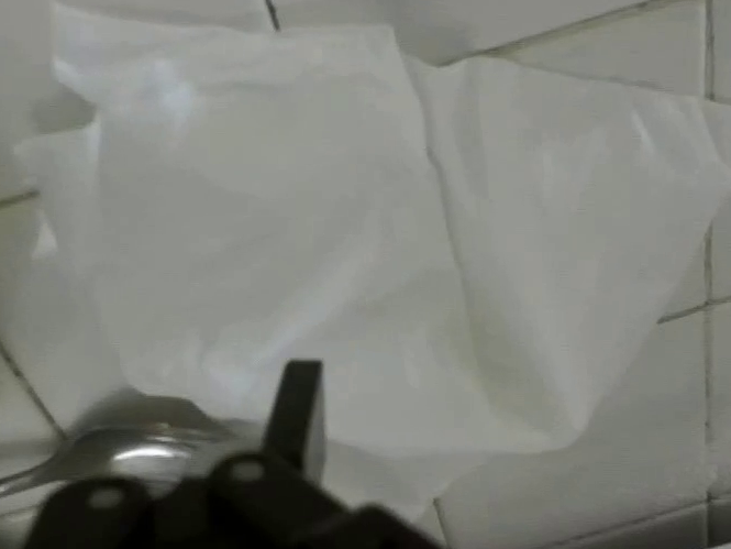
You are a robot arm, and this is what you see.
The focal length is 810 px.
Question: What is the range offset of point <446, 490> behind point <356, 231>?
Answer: Taking point <356, 231> as the reference, point <446, 490> is farther away by 0.075 m.

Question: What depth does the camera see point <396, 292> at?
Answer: In this image, the depth of point <396, 292> is roughly 0.255 m.

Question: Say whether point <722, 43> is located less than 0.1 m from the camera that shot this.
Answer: no

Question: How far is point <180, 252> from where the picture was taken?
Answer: In this image, the depth of point <180, 252> is roughly 0.237 m.

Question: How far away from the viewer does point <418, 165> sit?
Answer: Point <418, 165> is at a depth of 0.226 m.

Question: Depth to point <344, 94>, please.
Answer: The distance from the camera to point <344, 94> is 0.211 m.

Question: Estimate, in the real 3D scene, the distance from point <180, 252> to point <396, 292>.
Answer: In the real scene, point <180, 252> and point <396, 292> are separated by 0.067 m, point to point.

